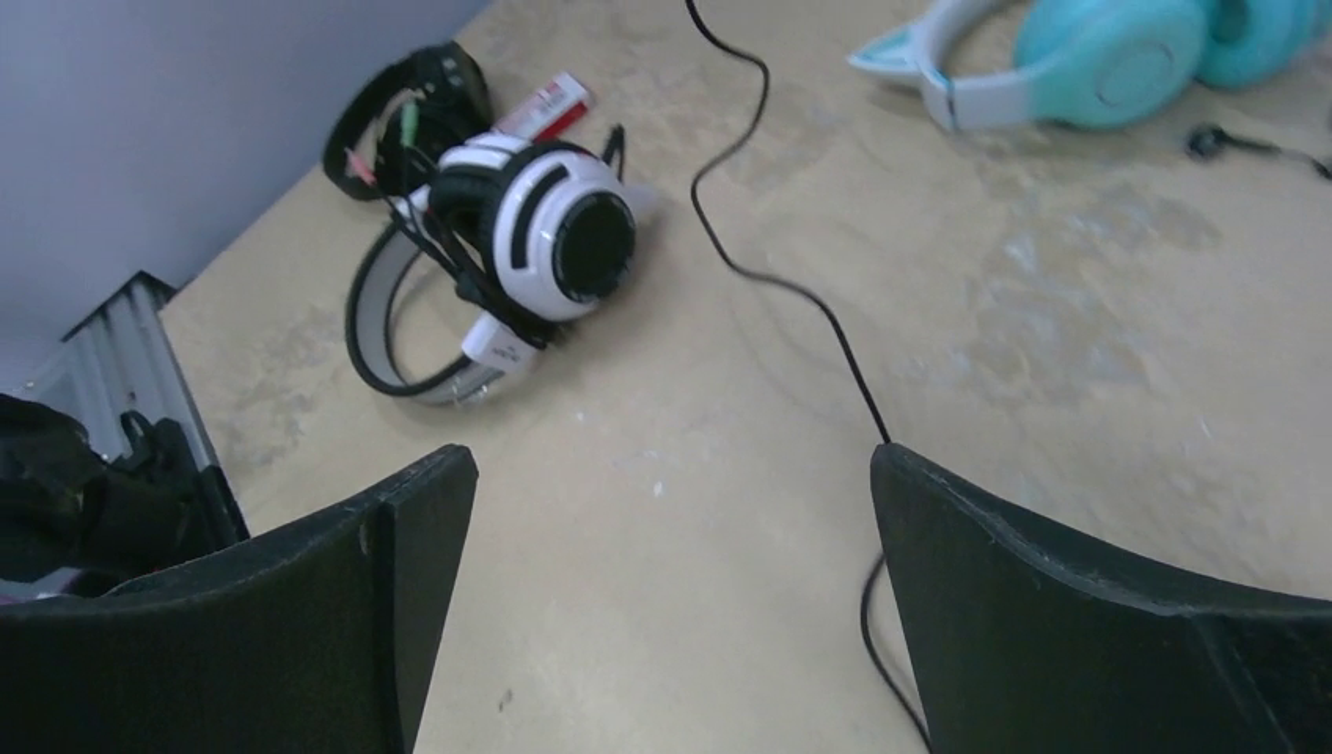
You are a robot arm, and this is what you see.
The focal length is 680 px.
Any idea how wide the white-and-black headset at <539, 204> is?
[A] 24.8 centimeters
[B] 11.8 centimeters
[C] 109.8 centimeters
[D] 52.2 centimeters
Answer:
B
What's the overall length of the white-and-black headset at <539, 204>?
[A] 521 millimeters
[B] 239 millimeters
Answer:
B
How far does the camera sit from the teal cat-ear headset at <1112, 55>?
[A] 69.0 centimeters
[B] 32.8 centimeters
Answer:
B
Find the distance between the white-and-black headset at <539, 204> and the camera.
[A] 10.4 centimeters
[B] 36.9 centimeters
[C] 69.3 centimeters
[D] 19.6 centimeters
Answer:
B
